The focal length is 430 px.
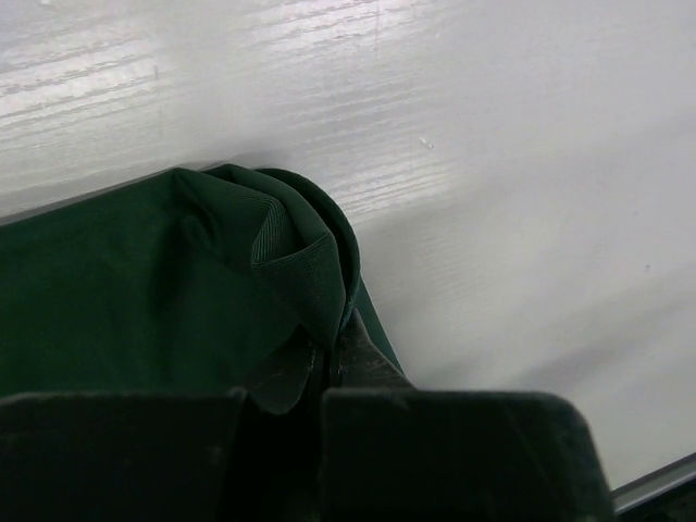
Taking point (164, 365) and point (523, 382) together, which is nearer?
point (164, 365)

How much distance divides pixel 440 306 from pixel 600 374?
6.13 inches

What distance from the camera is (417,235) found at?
20.0cm

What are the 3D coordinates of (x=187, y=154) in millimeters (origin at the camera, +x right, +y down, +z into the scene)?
(-60, -41, 155)

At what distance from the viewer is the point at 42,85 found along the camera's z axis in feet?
0.44

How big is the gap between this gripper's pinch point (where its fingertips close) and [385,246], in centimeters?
5.9

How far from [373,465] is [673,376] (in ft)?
1.28

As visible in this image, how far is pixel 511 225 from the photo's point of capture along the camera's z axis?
21.4 centimetres

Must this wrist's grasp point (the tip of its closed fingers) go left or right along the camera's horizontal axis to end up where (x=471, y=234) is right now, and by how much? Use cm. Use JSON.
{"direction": "right", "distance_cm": 6.5}

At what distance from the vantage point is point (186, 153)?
6.09 inches

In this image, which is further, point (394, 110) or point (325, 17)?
point (394, 110)

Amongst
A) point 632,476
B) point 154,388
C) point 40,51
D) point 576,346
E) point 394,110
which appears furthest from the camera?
point 632,476

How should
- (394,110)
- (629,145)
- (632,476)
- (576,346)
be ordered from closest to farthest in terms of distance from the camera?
1. (394,110)
2. (629,145)
3. (576,346)
4. (632,476)

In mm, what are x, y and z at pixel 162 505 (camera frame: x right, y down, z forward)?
(-13, 16, 29)

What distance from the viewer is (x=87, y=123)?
0.14 meters

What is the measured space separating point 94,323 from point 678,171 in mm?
299

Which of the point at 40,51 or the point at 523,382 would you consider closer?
the point at 40,51

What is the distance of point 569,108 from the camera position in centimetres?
19.3

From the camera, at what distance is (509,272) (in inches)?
8.95

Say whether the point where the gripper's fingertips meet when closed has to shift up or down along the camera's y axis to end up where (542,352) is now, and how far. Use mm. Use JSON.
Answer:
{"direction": "down", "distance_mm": 38}

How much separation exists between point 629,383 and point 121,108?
0.36 meters

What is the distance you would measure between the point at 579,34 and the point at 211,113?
15.5 centimetres

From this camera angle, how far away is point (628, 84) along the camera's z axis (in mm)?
197

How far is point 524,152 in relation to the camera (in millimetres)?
197

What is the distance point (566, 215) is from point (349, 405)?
0.730ft

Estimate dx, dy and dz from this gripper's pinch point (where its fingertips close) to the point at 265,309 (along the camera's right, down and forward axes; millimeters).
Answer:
(-32, 3, 40)

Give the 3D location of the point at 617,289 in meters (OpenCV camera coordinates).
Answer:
(0.164, 0.014, 0.260)
